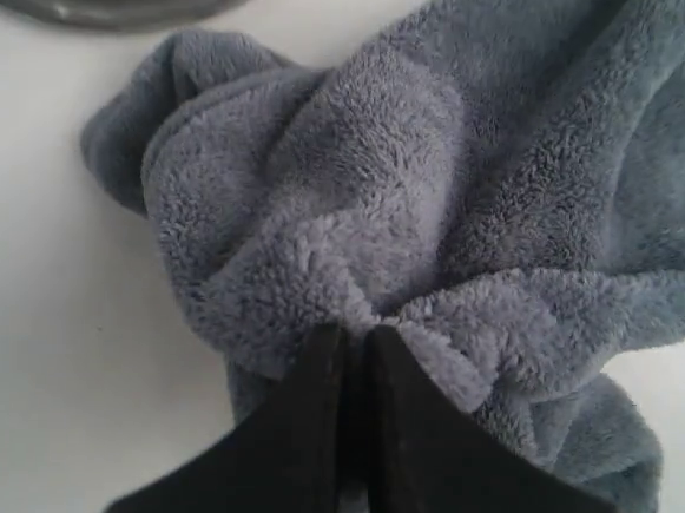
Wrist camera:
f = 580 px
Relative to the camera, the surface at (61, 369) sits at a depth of 0.29 m.
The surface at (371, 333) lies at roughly 0.11 m from the camera.
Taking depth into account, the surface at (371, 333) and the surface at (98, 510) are 0.23 m apart.
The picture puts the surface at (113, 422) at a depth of 0.28 m.
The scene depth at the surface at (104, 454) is 0.28 m.
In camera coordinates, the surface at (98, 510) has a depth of 0.28 m.
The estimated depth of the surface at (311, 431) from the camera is 0.08 m.
